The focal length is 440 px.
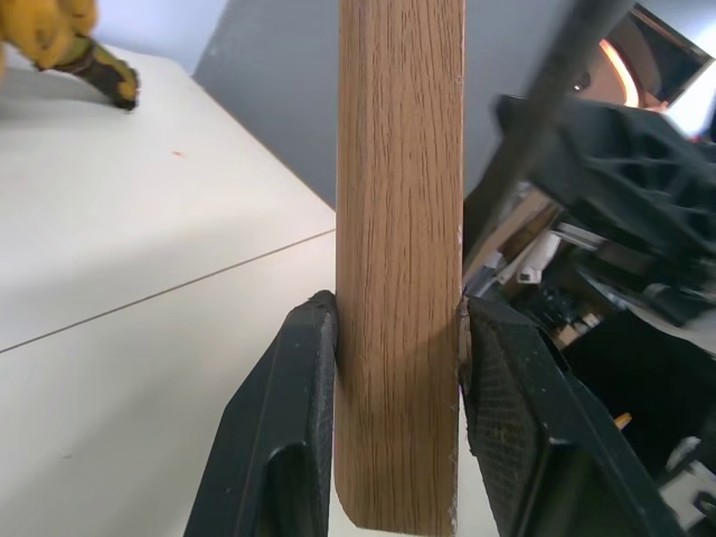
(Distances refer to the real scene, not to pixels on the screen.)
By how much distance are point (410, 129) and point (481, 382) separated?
2.16 inches

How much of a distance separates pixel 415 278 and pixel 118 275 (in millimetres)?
296

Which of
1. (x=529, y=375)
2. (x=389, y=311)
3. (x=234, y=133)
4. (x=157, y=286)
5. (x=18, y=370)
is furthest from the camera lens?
(x=234, y=133)

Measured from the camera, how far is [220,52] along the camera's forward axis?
2.571 feet

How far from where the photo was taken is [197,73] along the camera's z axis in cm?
80.8

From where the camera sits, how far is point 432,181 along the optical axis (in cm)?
9.6

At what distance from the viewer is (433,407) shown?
3.58 inches

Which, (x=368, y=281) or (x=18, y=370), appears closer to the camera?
(x=368, y=281)

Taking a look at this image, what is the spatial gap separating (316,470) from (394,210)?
2.10 inches

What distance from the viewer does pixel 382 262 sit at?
0.092 meters

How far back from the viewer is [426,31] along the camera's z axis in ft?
0.317

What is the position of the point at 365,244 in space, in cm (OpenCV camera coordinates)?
(0.2, -0.6, 9.3)

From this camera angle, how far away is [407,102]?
9.6cm

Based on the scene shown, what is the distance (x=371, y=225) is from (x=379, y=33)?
4.3 cm

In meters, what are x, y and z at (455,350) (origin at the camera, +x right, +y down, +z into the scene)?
(0.020, 0.016, 0.090)

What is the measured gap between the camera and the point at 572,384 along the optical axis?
0.215ft

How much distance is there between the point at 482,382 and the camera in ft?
0.274

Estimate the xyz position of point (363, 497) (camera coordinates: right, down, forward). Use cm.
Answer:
(0.2, 4.9, 9.5)

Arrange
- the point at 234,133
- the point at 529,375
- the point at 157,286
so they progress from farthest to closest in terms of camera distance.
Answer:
the point at 234,133 > the point at 157,286 > the point at 529,375

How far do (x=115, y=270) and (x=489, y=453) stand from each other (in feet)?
1.052

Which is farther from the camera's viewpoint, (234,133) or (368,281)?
(234,133)

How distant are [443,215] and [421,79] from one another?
0.031 metres

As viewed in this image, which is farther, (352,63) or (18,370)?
(18,370)
